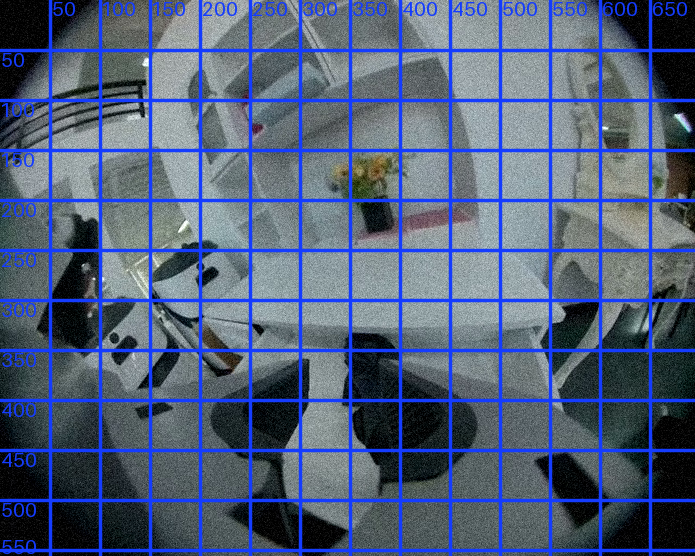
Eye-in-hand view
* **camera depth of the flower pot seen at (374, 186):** 17.1 inches
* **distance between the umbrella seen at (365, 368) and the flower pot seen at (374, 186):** 18.0 inches
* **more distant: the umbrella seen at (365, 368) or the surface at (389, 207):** The surface at (389, 207)
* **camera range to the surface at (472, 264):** 11.1 inches
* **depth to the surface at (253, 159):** 19.9 inches
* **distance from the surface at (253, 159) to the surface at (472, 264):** 31.1 inches
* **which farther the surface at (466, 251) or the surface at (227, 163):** The surface at (227, 163)
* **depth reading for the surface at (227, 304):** 20.5 inches
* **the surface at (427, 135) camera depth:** 18.1 inches
